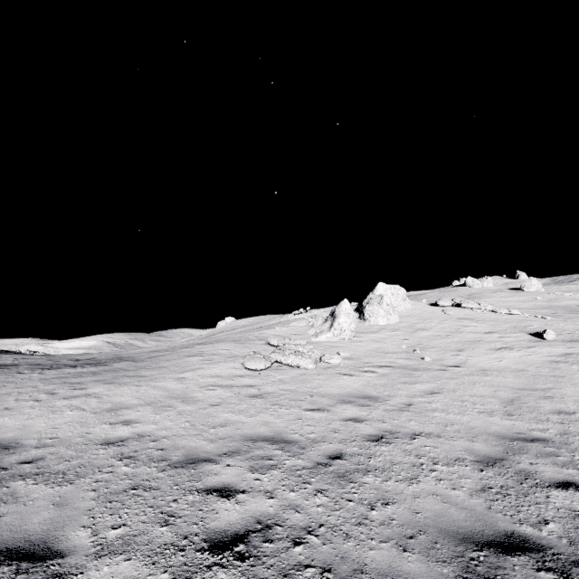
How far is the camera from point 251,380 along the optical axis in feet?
36.2

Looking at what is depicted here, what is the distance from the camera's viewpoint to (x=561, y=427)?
7.21m

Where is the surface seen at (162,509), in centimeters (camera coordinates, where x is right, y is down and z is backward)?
(-183, 317, -416)

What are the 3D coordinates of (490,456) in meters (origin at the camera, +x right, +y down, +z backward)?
(4.15, 3.44, -5.96)

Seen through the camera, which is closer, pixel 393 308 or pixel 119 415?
pixel 119 415

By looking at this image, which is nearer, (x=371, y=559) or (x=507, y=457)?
(x=371, y=559)

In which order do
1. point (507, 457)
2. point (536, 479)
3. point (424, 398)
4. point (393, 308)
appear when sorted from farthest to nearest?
point (393, 308) > point (424, 398) > point (507, 457) > point (536, 479)

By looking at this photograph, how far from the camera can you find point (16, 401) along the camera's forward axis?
8969 mm

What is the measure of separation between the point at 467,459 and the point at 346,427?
8.40 feet

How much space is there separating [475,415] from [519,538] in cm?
477

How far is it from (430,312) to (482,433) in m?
16.2

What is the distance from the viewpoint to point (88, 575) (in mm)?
3123

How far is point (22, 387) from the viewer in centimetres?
1066

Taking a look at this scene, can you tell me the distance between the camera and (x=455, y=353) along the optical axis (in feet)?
47.5

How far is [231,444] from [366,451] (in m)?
2.88

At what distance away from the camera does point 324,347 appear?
16.1 meters

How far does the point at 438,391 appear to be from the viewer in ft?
32.4

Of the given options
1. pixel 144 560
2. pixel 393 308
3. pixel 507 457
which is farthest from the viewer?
pixel 393 308

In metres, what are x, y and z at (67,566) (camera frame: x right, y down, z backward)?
(-2.47, 3.08, -3.22)

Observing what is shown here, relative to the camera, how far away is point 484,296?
154 feet

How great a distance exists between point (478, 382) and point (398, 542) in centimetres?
893

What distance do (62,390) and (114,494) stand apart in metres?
7.55

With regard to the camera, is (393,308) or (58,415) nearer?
(58,415)
